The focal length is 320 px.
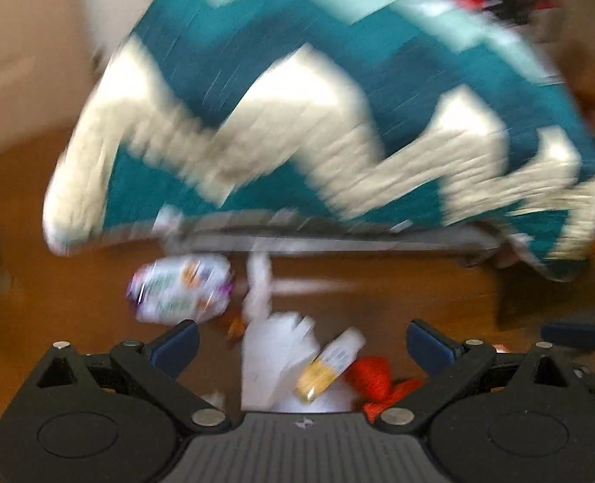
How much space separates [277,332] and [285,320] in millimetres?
23

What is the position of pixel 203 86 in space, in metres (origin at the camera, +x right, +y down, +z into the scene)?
(-0.063, -0.103, 0.191)

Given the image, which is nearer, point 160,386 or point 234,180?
point 160,386

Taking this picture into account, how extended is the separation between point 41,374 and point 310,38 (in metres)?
0.279

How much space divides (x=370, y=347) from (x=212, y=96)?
460 millimetres

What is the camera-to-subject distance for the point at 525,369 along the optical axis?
0.067 meters

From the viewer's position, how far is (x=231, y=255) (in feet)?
1.743

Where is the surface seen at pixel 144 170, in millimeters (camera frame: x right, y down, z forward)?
(-130, -60, 246)

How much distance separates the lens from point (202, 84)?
0.626 ft

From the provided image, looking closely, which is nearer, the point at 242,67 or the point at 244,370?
the point at 242,67

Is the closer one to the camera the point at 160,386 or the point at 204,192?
the point at 160,386

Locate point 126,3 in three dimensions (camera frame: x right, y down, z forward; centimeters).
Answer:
(-36.4, -50.5, 46.5)

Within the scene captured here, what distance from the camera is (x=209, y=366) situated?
46.8 cm

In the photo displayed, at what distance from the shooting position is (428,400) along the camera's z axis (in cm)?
6.4

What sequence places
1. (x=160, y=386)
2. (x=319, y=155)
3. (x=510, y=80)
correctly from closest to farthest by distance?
(x=160, y=386), (x=319, y=155), (x=510, y=80)

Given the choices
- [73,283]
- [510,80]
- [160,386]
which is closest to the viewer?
[160,386]

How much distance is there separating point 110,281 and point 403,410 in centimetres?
56.0

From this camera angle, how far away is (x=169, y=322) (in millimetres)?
480

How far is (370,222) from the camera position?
14.06 inches

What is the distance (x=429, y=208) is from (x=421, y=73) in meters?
0.151

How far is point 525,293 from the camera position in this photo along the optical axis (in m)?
0.543

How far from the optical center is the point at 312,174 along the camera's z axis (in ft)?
0.872

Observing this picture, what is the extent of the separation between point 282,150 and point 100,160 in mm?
146
